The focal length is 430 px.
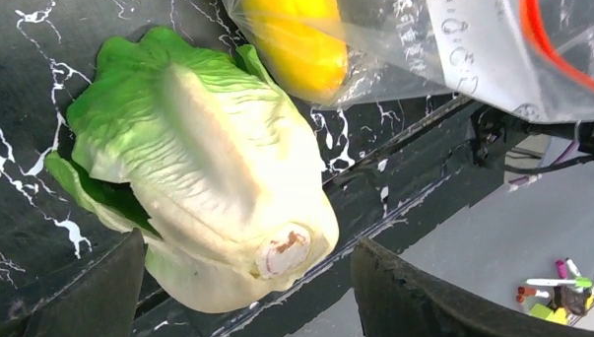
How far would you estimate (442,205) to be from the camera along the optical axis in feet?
1.593

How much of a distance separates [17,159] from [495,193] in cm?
50.9

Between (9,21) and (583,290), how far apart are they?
2.876ft

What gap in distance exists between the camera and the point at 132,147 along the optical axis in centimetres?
17.6

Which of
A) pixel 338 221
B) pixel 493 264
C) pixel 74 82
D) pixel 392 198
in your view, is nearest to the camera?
pixel 74 82

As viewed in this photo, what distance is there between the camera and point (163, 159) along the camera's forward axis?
0.552 feet

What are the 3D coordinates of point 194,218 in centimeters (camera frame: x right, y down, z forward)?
(-3.9, 1.9, 15.7)

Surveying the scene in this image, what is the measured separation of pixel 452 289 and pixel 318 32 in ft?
0.614

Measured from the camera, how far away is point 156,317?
323 mm

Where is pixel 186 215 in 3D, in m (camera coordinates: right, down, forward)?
(-0.042, 0.018, 0.158)

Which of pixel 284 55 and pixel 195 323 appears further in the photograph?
pixel 195 323

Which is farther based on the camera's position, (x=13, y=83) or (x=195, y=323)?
(x=195, y=323)

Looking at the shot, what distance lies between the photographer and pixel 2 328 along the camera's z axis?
0.203 ft

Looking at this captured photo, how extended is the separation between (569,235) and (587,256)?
0.108 meters

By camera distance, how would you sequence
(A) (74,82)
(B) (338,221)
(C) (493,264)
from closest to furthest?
(A) (74,82), (B) (338,221), (C) (493,264)

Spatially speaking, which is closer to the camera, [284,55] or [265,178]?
[265,178]

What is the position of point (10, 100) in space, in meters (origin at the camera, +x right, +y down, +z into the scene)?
(-0.161, -0.039, 0.225)

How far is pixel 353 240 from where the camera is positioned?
16.62 inches

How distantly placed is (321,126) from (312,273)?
140 mm

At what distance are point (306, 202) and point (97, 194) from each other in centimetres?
9.8

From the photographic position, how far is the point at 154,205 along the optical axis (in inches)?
6.35

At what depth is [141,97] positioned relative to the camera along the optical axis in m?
0.194

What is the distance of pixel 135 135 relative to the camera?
17.9cm
